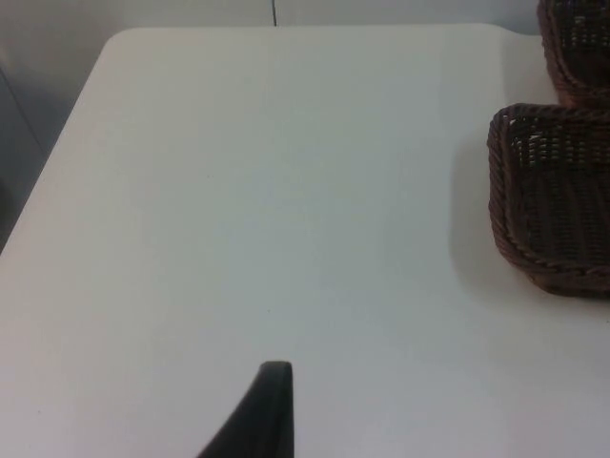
Operator: Say whether the spot at pixel column 446, row 435 sits closer to the lens than the spot at pixel column 428, row 113 does. (yes/no)
Robot: Yes.
Operator: Find the depth of the spot at pixel column 359, row 75. Answer in cm. Leave out the unit.
Robot: 68.0
Operator: closest to cam between the spot at pixel column 88, row 288 and the spot at pixel column 479, row 117?
Robot: spot at pixel column 88, row 288
Operator: What is the depth value of the spot at pixel column 267, row 324 in cm? Leave out the unit.
Robot: 46.7
Operator: Could you estimate how far the spot at pixel column 376, row 424 is from the camera in cm? Leave out the unit.
Robot: 41.1
